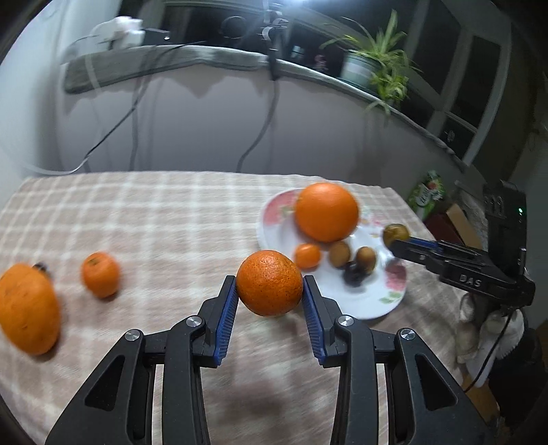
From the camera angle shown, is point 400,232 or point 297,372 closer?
point 297,372

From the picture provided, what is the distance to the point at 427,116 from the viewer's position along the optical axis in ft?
4.215

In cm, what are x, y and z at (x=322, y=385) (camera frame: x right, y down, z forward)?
(4.1, 12.3, 12.6)

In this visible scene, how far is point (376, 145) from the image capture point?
0.533 meters

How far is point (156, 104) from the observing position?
32.2 centimetres

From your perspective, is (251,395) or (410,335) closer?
(410,335)

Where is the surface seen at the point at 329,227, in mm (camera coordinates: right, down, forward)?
(62, -1, 212)

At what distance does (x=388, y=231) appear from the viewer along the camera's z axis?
202 millimetres

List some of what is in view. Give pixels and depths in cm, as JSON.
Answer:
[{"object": "orange", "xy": [269, 282], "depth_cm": 10.3}]

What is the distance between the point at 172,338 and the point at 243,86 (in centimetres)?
43.2

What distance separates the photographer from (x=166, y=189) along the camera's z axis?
250 millimetres

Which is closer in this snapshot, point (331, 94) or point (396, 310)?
point (396, 310)

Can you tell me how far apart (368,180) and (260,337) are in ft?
2.074

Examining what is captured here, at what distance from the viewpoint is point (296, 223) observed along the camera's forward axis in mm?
248

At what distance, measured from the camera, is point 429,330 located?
18.1 cm

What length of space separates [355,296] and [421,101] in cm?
189.2

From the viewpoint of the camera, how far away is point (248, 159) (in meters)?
0.480

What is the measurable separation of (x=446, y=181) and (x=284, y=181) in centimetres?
97.6
